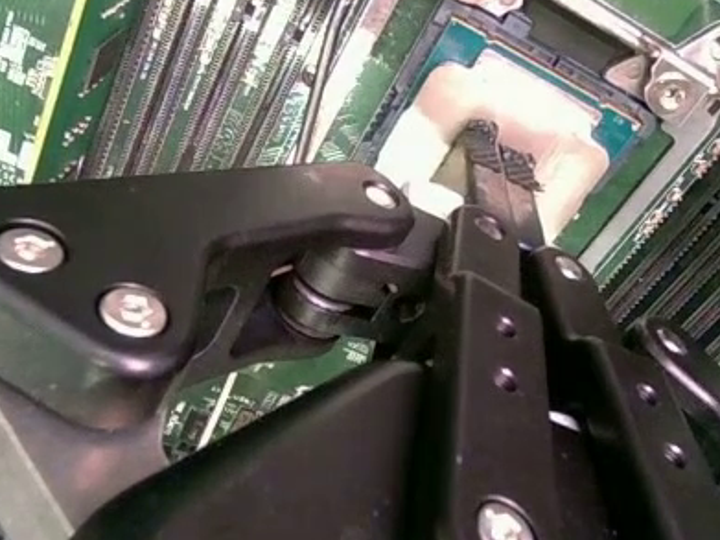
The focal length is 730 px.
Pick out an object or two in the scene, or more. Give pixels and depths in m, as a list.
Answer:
- cpu (558, 96): 0.141 m

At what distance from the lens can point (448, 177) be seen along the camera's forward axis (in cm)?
15.2

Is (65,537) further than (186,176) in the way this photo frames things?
No

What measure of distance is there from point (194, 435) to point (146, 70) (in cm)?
11.4

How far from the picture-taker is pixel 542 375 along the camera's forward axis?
0.282 feet

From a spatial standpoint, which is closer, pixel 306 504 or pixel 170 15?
pixel 306 504

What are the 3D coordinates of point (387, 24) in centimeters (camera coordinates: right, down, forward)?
(0.5, -4.8, 14.3)

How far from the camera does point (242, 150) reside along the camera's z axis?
0.530ft

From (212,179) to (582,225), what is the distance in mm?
98

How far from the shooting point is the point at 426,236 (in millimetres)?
120

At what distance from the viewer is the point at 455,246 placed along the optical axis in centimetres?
10.9

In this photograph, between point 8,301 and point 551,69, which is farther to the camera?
point 551,69

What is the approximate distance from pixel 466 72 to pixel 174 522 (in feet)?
0.348

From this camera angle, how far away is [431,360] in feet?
0.313

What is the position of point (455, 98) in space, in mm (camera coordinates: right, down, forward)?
(19, -34, 143)

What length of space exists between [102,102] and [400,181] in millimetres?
63

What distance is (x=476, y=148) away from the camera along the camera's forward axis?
146 mm

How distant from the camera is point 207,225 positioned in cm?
8.9
